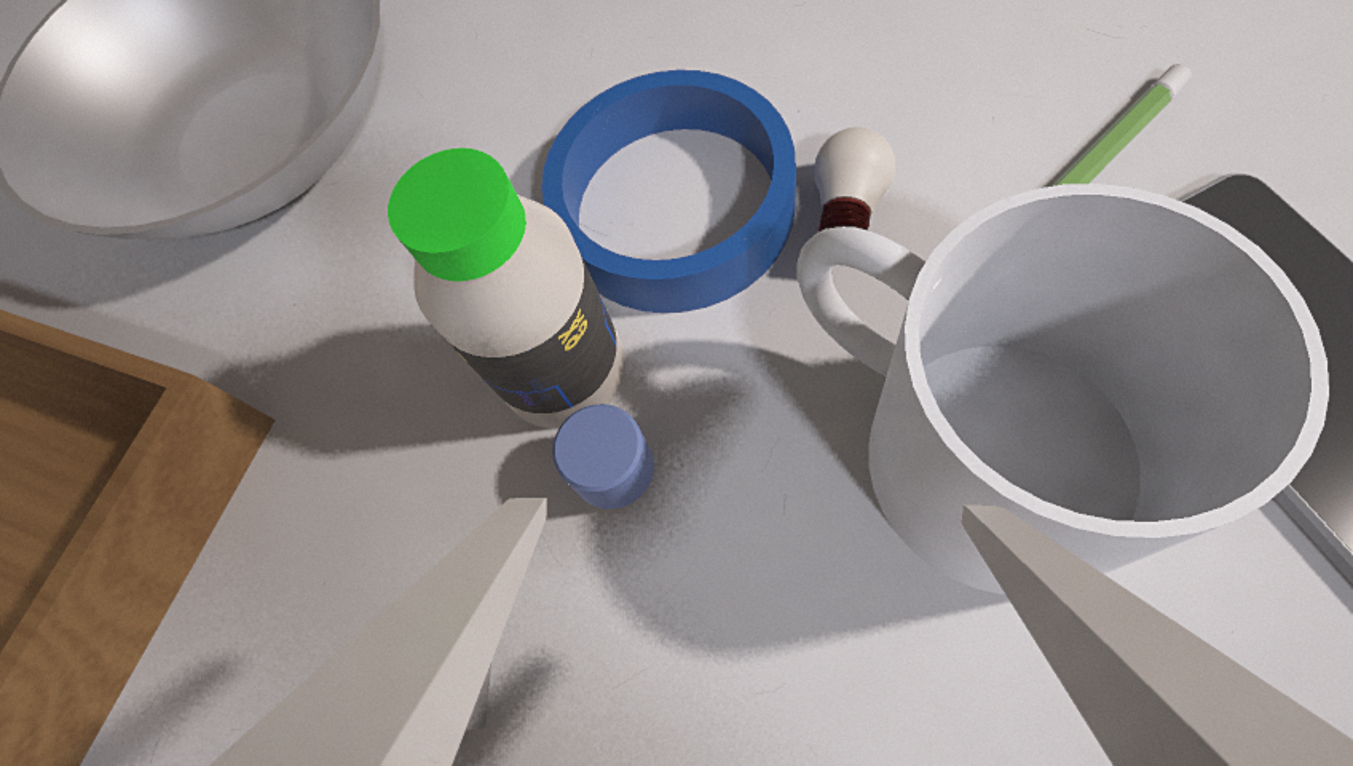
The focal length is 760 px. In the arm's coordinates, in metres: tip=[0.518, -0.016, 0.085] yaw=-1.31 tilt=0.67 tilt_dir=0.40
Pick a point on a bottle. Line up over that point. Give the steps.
Bottle: at (506, 286)
Where the gripper would land if it went straight down: (767, 589)
Error right in the picture ≈ -0.061 m
Error up in the picture ≈ 0.063 m
Picture right, in the arm's axes = (cos(yaw), sin(yaw)) = (cos(-1.31), sin(-1.31)) = (0.258, -0.966)
Picture up, in the arm's axes = (-sin(yaw), cos(yaw)) = (0.966, 0.258)
Move = error right × picture right + error up × picture up = -0.061 × (0.258, -0.966) + 0.063 × (0.966, 0.258) = (0.045, 0.075) m
Goal = tip + move = (0.518, -0.016) + (0.045, 0.075) = (0.563, 0.059) m
Distance to move = √(0.045² + 0.075²) = 0.087 m
Lined up before the move (within 0.02 m)? 0.087 ≥ 0.02, so no
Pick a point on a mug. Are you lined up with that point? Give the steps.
Mug: at (1079, 374)
Where the gripper would land if it went straight down: (767, 589)
Error right in the picture ≈ 0.100 m
Error up in the picture ≈ 0.065 m
Picture right, in the arm's axes = (cos(yaw), sin(yaw)) = (cos(-1.31), sin(-1.31)) = (0.258, -0.966)
Picture up, in the arm's axes = (-sin(yaw), cos(yaw)) = (0.966, 0.258)
Move = error right × picture right + error up × picture up = 0.100 × (0.258, -0.966) + 0.065 × (0.966, 0.258) = (0.089, -0.080) m
Goal = tip + move = (0.518, -0.016) + (0.089, -0.080) = (0.607, -0.096) m
Distance to move = √(0.089² + (-0.080)²) = 0.120 m
Lined up (within 0.02 m)? 0.120 ≥ 0.02, so no
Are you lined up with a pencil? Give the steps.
Pencil: at (1127, 126)
Where the gripper would land if it went straight down: (767, 589)
Error right in the picture ≈ 0.131 m
Error up in the picture ≈ 0.158 m
Picture right, in the arm's axes = (cos(yaw), sin(yaw)) = (cos(-1.31), sin(-1.31)) = (0.258, -0.966)
Picture up, in the arm's axes = (-sin(yaw), cos(yaw)) = (0.966, 0.258)
Move = error right × picture right + error up × picture up = 0.131 × (0.258, -0.966) + 0.158 × (0.966, 0.258) = (0.186, -0.086) m
Goal = tip + move = (0.518, -0.016) + (0.186, -0.086) = (0.704, -0.102) m
Distance to move = √(0.186² + (-0.086)²) = 0.205 m
Lined up (within 0.02 m)? 0.205 ≥ 0.02, so no
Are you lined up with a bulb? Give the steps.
Bulb: at (852, 176)
Where the gripper would land if it went straight down: (767, 589)
Error right in the picture ≈ 0.033 m
Error up in the picture ≈ 0.132 m
Picture right, in the arm's axes = (cos(yaw), sin(yaw)) = (cos(-1.31), sin(-1.31)) = (0.258, -0.966)
Picture up, in the arm's axes = (-sin(yaw), cos(yaw)) = (0.966, 0.258)
Move = error right × picture right + error up × picture up = 0.033 × (0.258, -0.966) + 0.132 × (0.966, 0.258) = (0.136, 0.002) m
Goal = tip + move = (0.518, -0.016) + (0.136, 0.002) = (0.654, -0.014) m
Distance to move = √(0.136² + 0.002²) = 0.136 m
Lined up (within 0.02 m)? 0.136 ≥ 0.02, so no
